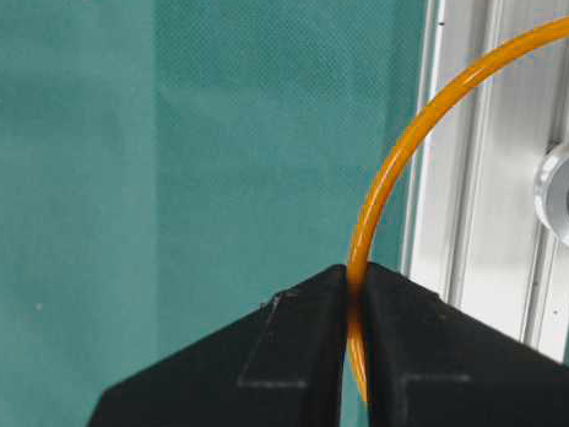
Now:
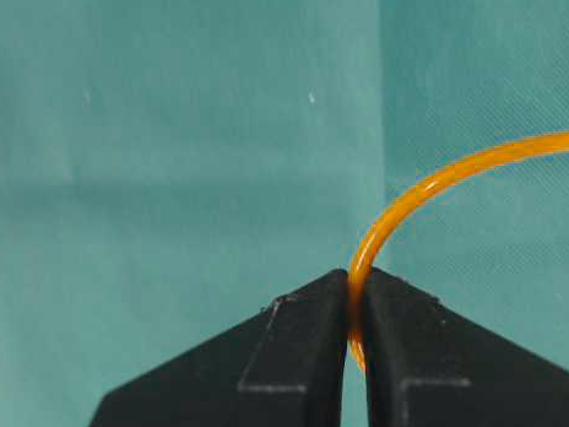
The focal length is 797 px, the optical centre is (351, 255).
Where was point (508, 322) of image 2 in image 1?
[277, 245]
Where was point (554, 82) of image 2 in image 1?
[331, 7]
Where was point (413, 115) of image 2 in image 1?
[189, 26]
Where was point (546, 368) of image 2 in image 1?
on the gripper
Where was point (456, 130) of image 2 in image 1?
[232, 46]
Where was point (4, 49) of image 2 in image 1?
out of view
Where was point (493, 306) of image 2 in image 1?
[263, 228]
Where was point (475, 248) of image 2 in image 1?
[247, 168]
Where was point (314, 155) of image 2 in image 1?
[84, 56]
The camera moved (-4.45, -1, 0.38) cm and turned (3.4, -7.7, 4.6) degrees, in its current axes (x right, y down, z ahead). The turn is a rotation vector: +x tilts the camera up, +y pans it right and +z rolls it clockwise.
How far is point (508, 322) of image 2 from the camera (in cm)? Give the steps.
Same point in image 1: (277, 245)
Lens distortion: small
Corrected for the turn = (277, 245) rotated by (-3.4, 7.7, -4.6) degrees = (386, 294)
Shift in x = 386 − 508 = -122 px
Pixels from centre = 386 − 351 = 35 px
Depth = (focal length × move right − pixels from centre × move ahead) / shift = (797 × (-4.45) − 35 × 0.38) / (-122) = (-3546.65 − 13.3) / (-122) = -3559.95 / (-122) = 29.2 cm
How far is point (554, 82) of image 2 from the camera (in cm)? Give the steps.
Same point in image 1: (331, 7)
Lens distortion: small
Corrected for the turn = (331, 7) rotated by (-3.4, 7.7, -4.6) degrees = (420, 55)
Shift in x = 420 − 554 = -134 px
Pixels from centre = 420 − 351 = 69 px
Depth = (focal length × move right − pixels from centre × move ahead) / shift = (797 × (-4.45) − 69 × 0.38) / (-134) = (-3546.65 − 26.22) / (-134) = -3572.87 / (-134) = 26.7 cm
